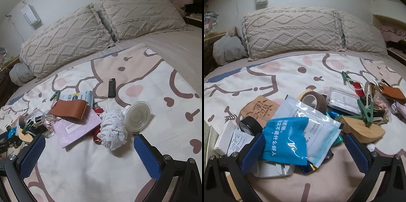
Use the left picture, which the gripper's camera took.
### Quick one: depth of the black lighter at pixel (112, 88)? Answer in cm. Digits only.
27.9

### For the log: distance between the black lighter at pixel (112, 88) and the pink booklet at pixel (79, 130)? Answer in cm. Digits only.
14.5

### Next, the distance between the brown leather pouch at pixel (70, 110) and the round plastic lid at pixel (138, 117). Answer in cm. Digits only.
13.3

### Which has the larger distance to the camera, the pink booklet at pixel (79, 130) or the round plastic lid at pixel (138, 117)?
pink booklet

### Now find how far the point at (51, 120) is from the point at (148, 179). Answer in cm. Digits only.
24.6

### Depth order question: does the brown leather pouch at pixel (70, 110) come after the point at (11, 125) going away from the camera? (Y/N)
N

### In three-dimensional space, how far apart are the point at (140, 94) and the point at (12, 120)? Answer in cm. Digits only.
59.9

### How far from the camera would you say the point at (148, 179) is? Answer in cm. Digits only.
10.2

